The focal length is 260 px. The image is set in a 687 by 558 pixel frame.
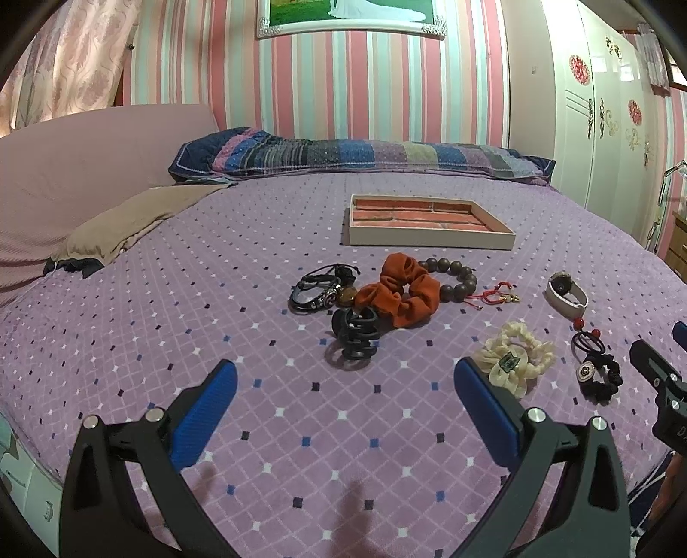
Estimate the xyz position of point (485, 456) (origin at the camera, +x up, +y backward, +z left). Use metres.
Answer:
(-0.138, -0.152, -0.111)

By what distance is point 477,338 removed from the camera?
254 millimetres

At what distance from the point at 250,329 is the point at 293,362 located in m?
0.072

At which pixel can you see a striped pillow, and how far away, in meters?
(361,155), 1.175 meters

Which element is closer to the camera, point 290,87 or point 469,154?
point 469,154

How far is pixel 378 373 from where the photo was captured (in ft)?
0.749

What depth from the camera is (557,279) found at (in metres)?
0.299

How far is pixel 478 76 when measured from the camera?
52.43 inches

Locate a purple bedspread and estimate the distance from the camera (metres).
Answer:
(172, 326), 0.271 metres

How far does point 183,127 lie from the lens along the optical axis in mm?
1211

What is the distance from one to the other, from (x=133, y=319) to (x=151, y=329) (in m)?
0.050

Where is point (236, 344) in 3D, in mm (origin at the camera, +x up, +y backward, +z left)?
(-65, -255, 112)

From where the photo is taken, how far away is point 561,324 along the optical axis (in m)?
0.255

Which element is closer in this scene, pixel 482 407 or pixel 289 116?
pixel 482 407

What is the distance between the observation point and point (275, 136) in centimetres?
154.0

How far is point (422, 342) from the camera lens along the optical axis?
10.07 inches

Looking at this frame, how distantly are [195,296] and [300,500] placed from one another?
0.290 metres

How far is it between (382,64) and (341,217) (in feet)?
5.222

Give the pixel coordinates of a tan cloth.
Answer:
(129,219)

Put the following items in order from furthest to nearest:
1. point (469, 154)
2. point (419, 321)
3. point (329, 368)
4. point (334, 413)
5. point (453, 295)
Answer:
point (469, 154) > point (453, 295) > point (419, 321) > point (329, 368) > point (334, 413)
